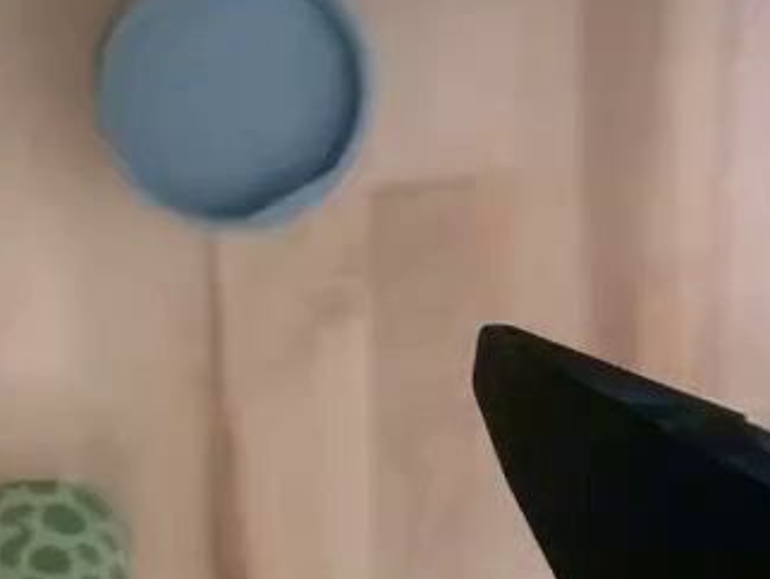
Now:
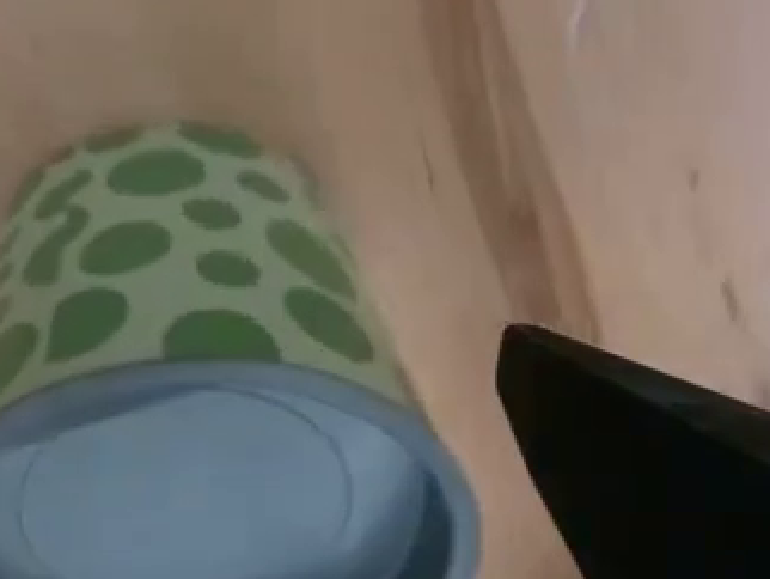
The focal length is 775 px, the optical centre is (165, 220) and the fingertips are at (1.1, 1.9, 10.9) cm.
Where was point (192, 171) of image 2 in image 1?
[80, 522]
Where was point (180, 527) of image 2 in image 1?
out of view
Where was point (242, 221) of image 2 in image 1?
[100, 560]
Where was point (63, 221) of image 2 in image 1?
[17, 531]
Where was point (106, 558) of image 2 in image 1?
out of view
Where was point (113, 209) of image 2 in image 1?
[45, 535]
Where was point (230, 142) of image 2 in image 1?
[96, 507]
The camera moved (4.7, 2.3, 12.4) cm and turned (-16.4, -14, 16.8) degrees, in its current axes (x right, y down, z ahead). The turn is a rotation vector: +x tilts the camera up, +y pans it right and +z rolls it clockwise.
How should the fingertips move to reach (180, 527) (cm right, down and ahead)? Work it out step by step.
In image 1: out of view, so can't triangulate
Depth ≈ 9.7 cm
Right of the camera = (x − centre x) × depth / focal length = (180 − 165) × 9.7 / 775 = 0.2 cm
Down from the camera = (y − centre y) × depth / focal length = (527 − 220) × 9.7 / 775 = 3.8 cm
From the fingertips = (right, down, depth) − fingertips = (0.2, 3.8, 9.7) − (1.1, 1.9, 10.9) = (-0.9, 1.9, -1.2) cm
Between the fingers? maybe
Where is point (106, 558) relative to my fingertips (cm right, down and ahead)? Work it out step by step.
In image 1: out of view, so can't triangulate
Depth ≈ 9.8 cm
Right of the camera = (x − centre x) × depth / focal length = (106 − 165) × 9.8 / 775 = -0.7 cm
Down from the camera = (y − centre y) × depth / focal length = (558 − 220) × 9.8 / 775 = 4.3 cm
From the fingertips = (right, down, depth) − fingertips = (-0.7, 4.3, 9.8) − (1.1, 1.9, 10.9) = (-1.8, 2.4, -1.1) cm
Between the fingers? no
